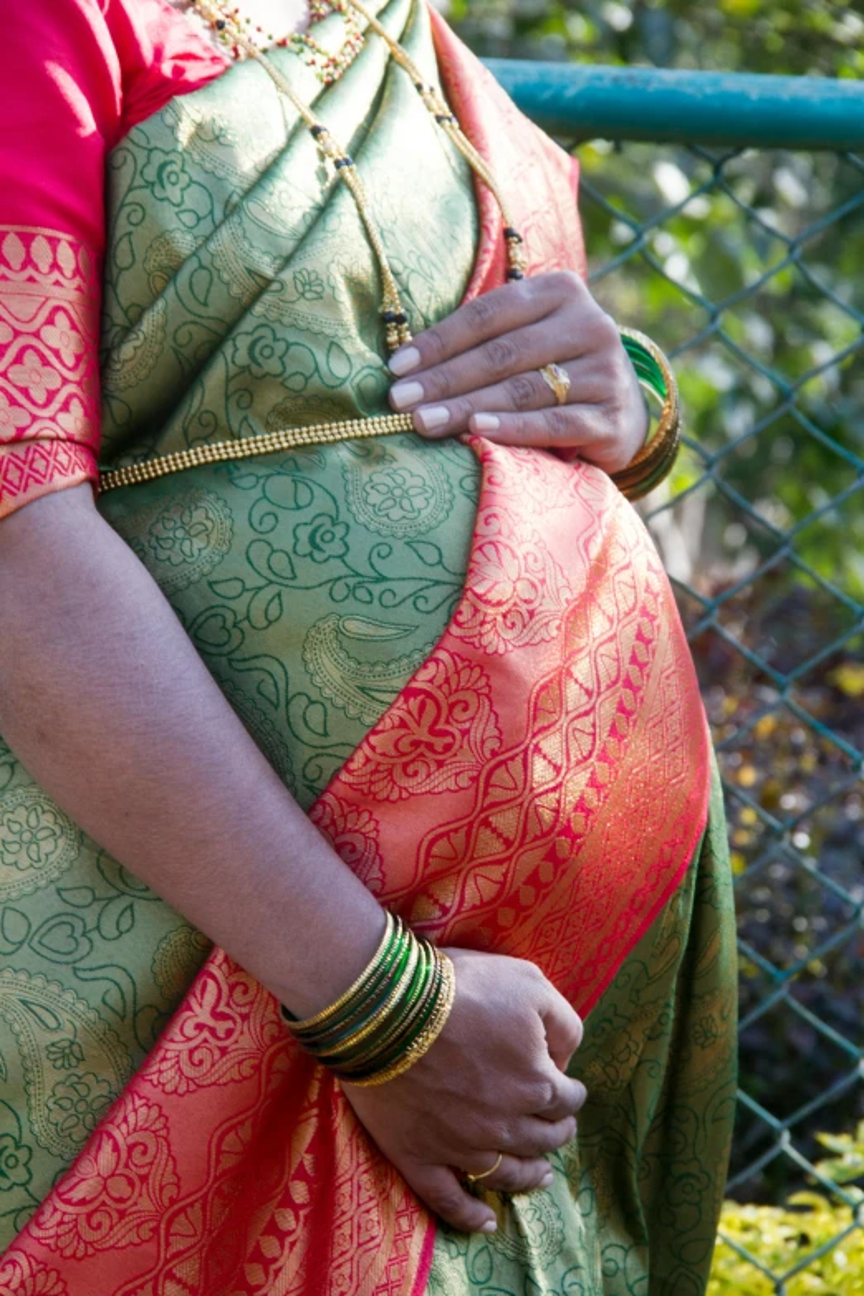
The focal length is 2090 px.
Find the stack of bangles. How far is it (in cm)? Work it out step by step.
Location: (383, 1012)
Edge pixels: (330, 1068), (441, 952)
Apparent span = sqrt((441 - 330)^2 + (1068 - 952)^2) = 161 px
Physical span ≈ 6.8 cm
Distance = focal length * physical span / apparent span = 2090 * 6.8 / 161 = 88.3 cm
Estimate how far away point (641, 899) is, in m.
1.01
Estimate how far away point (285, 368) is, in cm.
91.8
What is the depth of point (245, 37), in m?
0.95
